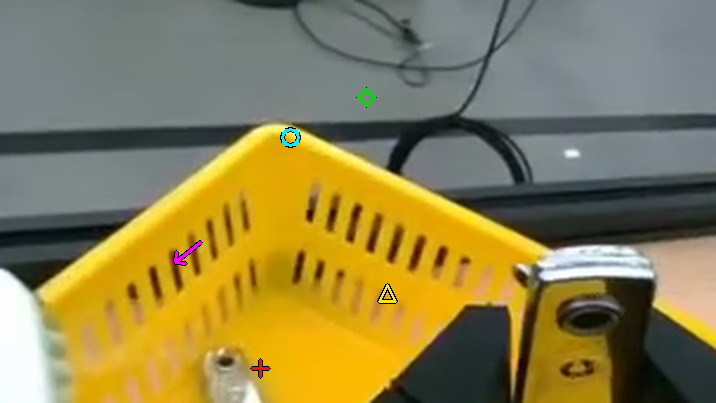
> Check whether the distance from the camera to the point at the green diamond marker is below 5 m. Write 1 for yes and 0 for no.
1
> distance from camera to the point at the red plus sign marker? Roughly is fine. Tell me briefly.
Maybe 0.23 m.
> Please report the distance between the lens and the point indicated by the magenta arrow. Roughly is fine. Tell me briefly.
It's 0.20 m away.
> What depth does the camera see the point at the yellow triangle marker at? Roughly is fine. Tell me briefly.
Approximately 0.23 m.
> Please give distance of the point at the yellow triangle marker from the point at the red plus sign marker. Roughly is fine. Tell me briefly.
~0.04 m
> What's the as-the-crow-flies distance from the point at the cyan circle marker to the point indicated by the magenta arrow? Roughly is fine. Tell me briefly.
Straight line: 0.05 m.
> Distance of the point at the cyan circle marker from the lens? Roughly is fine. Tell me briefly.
Approximately 0.22 m.
